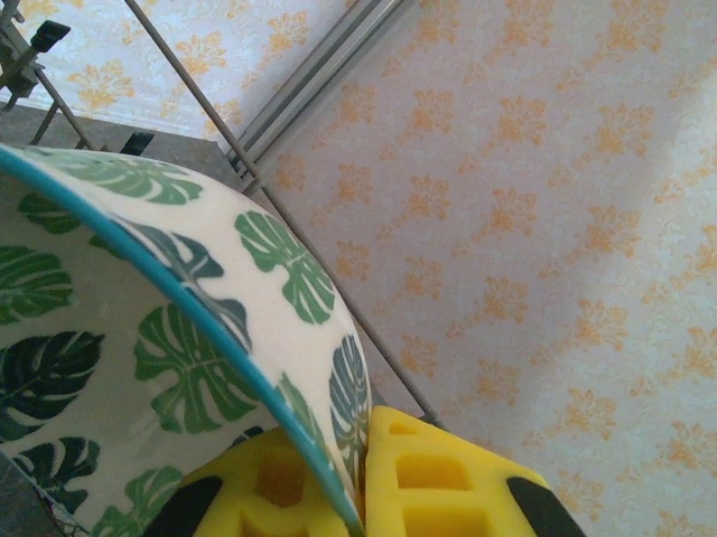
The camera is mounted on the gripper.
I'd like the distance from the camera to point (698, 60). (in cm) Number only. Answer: 37.8
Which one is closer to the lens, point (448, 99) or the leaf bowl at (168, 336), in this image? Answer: leaf bowl at (168, 336)
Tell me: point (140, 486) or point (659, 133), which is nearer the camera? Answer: point (140, 486)
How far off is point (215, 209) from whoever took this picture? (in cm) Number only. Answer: 7.1
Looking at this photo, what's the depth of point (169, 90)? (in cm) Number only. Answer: 43.3
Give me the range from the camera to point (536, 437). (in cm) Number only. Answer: 47.4
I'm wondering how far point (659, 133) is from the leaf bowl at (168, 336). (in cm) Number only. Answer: 44.8
